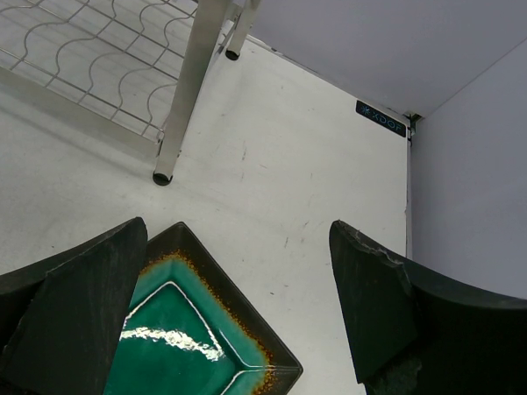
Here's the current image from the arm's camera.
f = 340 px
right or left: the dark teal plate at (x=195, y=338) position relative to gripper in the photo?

Left.

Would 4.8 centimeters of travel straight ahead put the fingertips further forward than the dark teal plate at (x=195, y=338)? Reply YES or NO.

YES.

